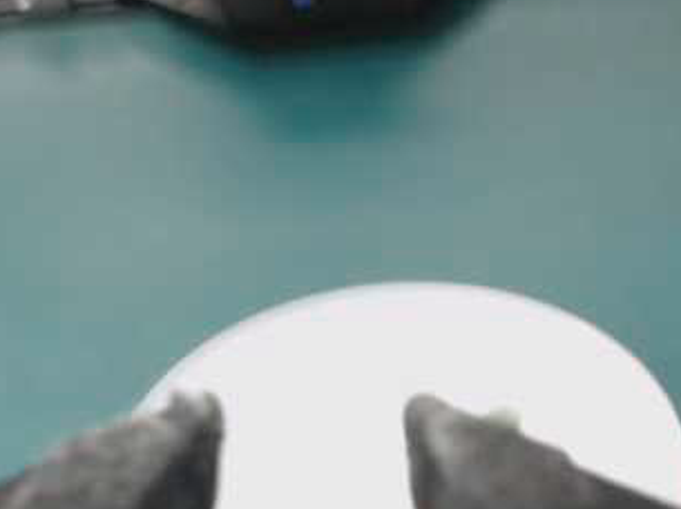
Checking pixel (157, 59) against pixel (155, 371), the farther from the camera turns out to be pixel (157, 59).
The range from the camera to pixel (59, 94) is 70.9 centimetres.
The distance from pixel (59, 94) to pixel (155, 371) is 22.5 centimetres.
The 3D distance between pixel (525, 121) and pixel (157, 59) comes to 19.3 centimetres.
